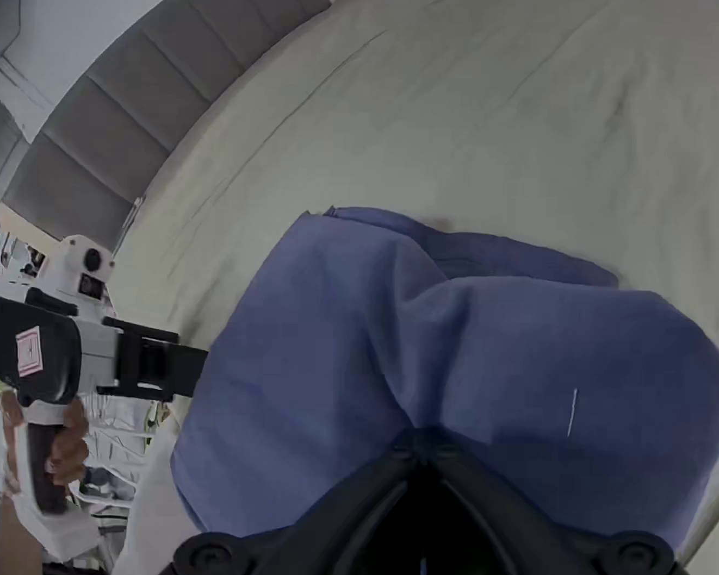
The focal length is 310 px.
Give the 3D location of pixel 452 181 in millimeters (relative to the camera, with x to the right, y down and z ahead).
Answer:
(54, -64, 172)

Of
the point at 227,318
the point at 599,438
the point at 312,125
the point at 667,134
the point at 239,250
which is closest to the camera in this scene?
the point at 599,438

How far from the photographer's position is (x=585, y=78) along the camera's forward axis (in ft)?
0.514

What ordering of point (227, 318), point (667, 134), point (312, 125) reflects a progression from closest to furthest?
point (667, 134)
point (227, 318)
point (312, 125)

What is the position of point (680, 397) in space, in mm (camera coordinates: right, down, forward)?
(131, 45, 73)

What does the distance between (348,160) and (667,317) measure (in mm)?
230

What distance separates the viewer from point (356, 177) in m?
0.216

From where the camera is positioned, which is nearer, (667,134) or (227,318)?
(667,134)

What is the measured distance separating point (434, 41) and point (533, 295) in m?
0.331

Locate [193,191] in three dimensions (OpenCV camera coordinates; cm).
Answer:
(-24.3, -13.7, 39.8)

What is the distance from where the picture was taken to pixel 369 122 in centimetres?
24.3

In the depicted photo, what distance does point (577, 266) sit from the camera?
11.5 cm

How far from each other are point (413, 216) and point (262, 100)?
0.415 meters

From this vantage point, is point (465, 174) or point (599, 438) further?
point (465, 174)

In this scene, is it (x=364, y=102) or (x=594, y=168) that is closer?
(x=594, y=168)

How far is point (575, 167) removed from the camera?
13.5 cm

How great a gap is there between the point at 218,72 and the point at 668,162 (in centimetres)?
95.8

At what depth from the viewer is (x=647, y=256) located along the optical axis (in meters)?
0.099

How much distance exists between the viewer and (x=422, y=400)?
11.8 centimetres

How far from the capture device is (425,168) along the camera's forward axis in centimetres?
18.7

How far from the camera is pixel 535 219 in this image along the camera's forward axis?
136 millimetres

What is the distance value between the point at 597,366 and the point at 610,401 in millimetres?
16

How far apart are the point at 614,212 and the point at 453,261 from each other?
0.090 metres
